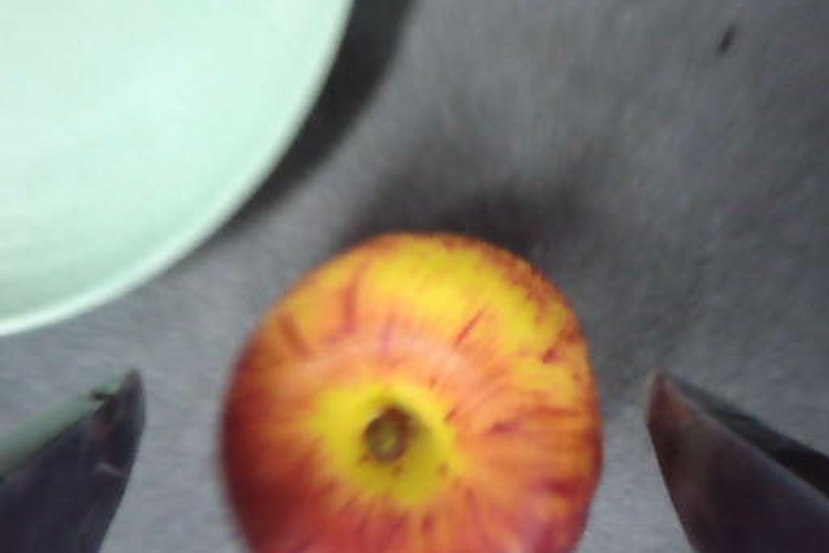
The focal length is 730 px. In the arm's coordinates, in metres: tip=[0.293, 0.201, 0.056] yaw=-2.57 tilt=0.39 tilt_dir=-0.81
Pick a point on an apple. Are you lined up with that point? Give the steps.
Apple: pixel (412, 424)
Spot straight below the gripper: (400, 390)
Error right in the image ≈ 0.004 m
Error up in the image ≈ -0.004 m
Image right, in the arm's axes = (cos(yaw), sin(yaw)) = (cos(-2.57), sin(-2.57)) = (-0.841, -0.541)
Image up, in the arm's axes = (-sin(yaw), cos(yaw)) = (0.541, -0.841)
Move = error right * image right + error up * image up = 0.004 * (-0.841, -0.541) + (-0.004) * (0.541, -0.841) = (-0.006, 0.001) m
Target = tip + move = (0.293, 0.201) + (-0.006, 0.001) = (0.287, 0.202) m
Distance to move = sqrt((-0.006)^2 + 0.001^2) = 0.006 m
Lined up (within 0.02 m)? 0.006 < 0.02, so yes
